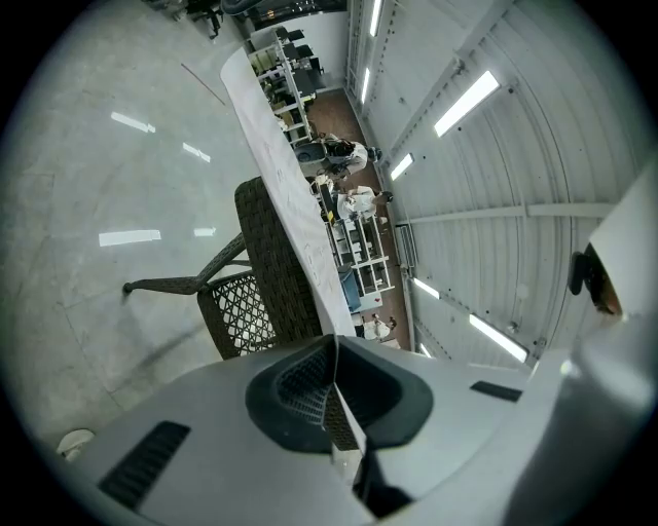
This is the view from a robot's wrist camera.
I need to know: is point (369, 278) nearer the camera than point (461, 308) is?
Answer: No
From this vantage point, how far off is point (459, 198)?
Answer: Roughly 2.32 m.
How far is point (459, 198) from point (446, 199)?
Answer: Somewhere around 0.37 m.
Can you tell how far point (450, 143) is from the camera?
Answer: I'd say 1.93 m.
